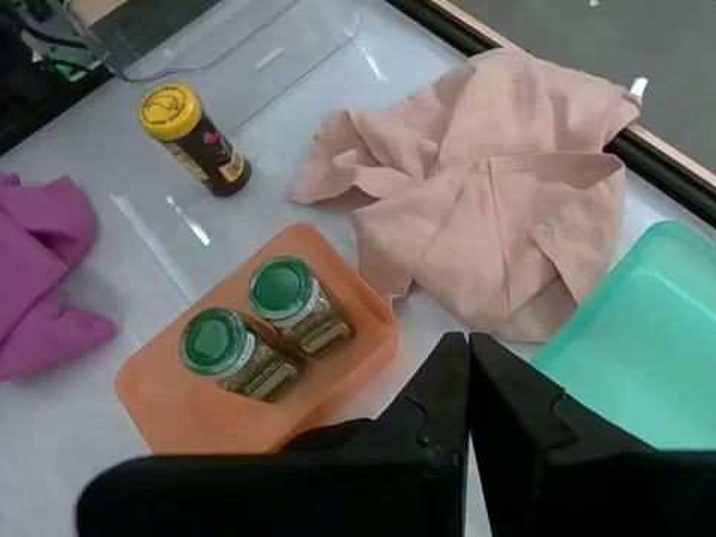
If one arm comes in from the left edge of the photo and another from the right, which arm is nearer to the pink cloth at (x=491, y=225), right or left? Answer: right
Where, right or left, would the pink cloth at (x=491, y=225) be in a top-bottom flipped copy of the picture? Answer: right
